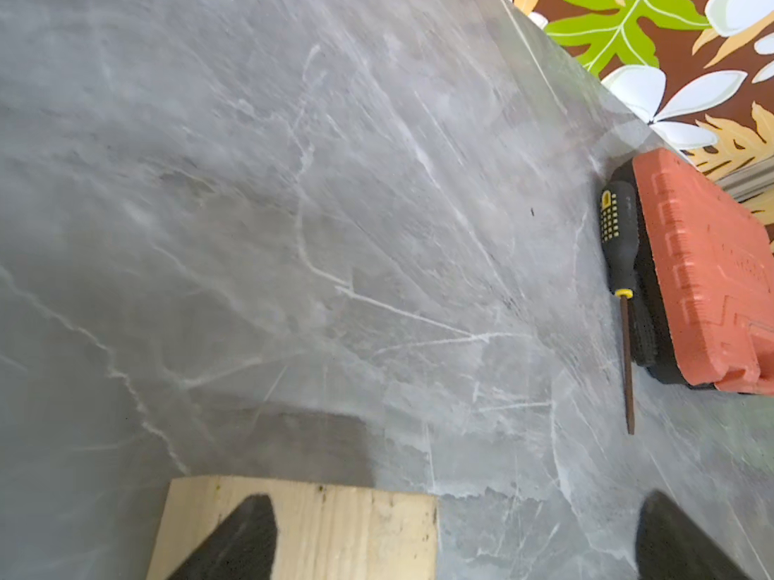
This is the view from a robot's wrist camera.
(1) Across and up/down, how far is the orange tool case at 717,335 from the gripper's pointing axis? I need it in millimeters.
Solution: It's 201 millimeters right and 126 millimeters down in the gripper's frame.
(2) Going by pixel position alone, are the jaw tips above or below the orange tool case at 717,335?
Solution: In the camera image, the jaw tips are below the orange tool case at 717,335.
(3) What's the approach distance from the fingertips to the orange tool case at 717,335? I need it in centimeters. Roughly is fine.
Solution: Still 23 centimeters.
